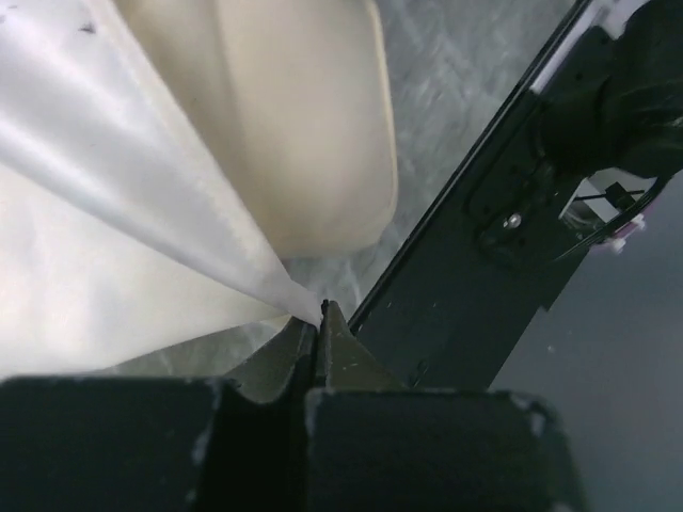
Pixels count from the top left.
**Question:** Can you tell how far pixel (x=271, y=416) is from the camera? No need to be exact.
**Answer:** approx. 2 inches

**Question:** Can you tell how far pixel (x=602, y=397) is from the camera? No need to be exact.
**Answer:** approx. 14 inches

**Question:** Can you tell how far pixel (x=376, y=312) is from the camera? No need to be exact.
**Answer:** approx. 12 inches

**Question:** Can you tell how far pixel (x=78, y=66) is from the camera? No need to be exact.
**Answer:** approx. 7 inches

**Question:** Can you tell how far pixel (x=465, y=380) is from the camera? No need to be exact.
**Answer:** approx. 13 inches

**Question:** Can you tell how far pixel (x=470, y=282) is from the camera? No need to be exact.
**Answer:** approx. 13 inches

